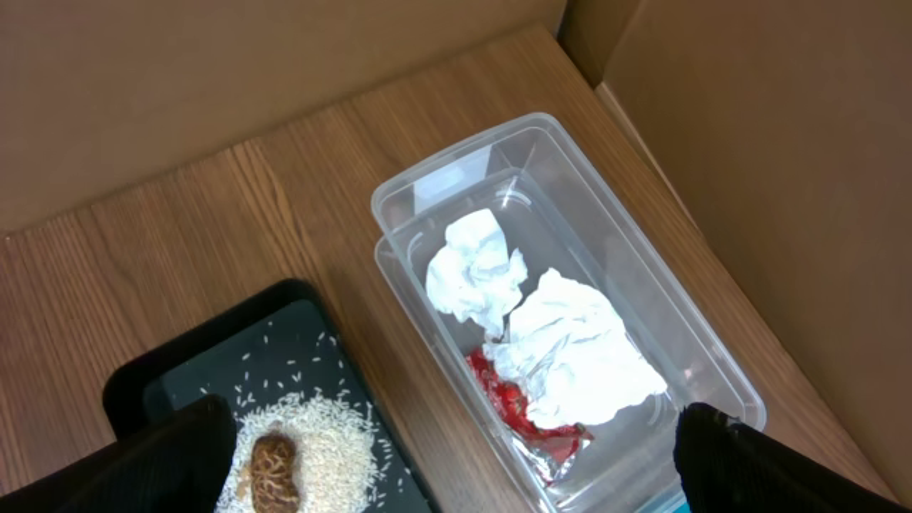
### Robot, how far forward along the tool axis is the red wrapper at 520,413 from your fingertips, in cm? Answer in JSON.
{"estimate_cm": 23.3}

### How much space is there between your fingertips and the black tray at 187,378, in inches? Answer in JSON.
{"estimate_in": 15.7}

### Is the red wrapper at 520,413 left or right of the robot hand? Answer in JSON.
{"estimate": "right"}

